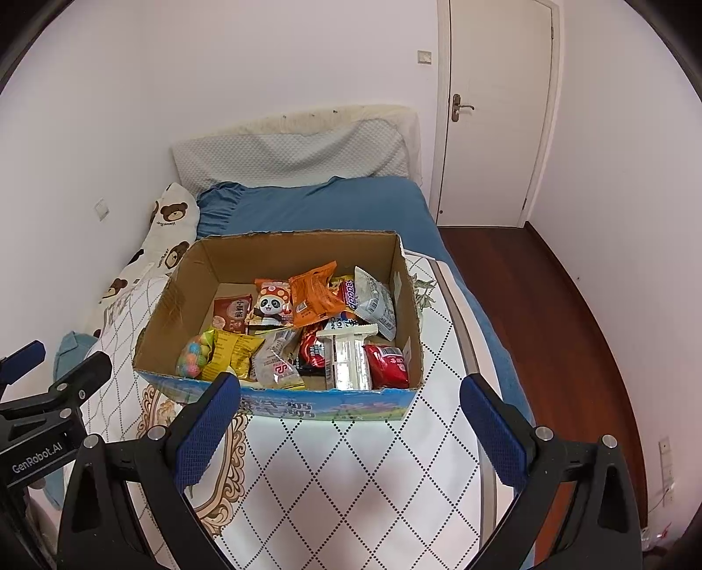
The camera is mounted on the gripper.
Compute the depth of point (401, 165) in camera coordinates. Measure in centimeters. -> 145.3 cm.
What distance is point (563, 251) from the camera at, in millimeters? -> 1452 mm.
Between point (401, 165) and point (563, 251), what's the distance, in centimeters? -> 127.6 cm.
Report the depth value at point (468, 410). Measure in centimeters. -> 9.9 cm.
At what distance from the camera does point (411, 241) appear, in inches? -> 42.7 in.
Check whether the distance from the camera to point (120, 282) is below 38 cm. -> No.
